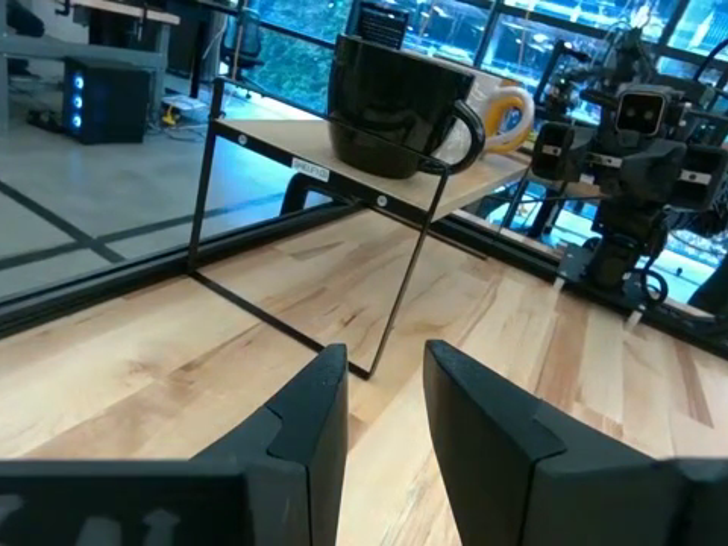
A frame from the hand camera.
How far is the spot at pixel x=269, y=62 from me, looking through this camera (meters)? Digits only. 4.62
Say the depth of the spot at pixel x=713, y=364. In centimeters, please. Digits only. 64
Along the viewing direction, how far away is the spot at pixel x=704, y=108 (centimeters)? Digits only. 57
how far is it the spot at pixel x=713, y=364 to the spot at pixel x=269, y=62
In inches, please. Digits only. 185
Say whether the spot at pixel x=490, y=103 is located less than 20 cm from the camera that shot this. No
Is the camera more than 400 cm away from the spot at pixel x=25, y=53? No
